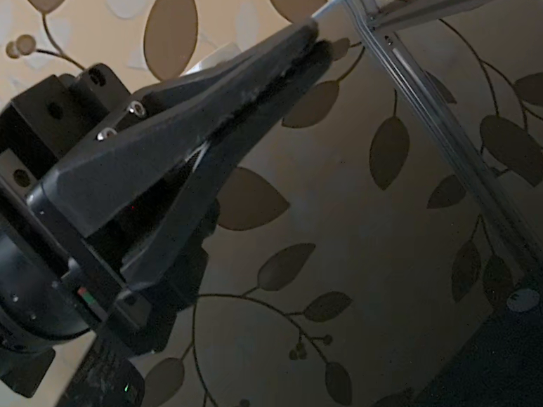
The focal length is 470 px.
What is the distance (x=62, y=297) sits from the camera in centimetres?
14.5

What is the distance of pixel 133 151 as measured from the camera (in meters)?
0.12

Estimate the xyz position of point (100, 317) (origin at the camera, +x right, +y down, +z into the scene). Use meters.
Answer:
(-0.055, 0.034, 0.144)

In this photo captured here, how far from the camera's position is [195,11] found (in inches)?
27.47

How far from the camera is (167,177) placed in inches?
5.33

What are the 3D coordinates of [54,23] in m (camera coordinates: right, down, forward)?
(-0.306, -0.241, 0.609)

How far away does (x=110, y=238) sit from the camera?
137 mm

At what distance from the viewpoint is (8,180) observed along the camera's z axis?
133 mm

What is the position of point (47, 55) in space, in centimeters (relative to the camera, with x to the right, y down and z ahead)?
(-31.7, -19.8, 61.0)

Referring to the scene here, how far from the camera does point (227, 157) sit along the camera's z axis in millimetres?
129

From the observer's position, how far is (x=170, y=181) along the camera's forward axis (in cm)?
13.7

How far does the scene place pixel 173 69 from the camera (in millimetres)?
693
